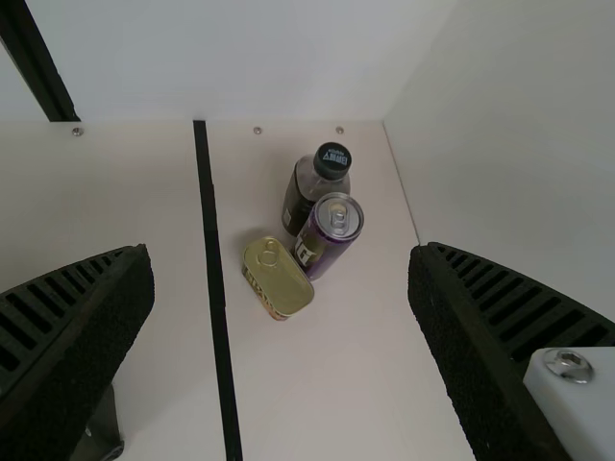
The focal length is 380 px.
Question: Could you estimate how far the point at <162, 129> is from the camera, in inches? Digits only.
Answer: 22.1

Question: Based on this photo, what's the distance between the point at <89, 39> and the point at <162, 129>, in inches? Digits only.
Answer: 6.1

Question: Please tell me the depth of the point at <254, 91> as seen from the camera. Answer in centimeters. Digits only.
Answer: 55.2

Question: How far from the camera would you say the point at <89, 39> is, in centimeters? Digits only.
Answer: 42.6

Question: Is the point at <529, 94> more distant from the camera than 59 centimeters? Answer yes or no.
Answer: no

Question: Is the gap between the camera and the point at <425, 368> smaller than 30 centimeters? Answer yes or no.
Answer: no

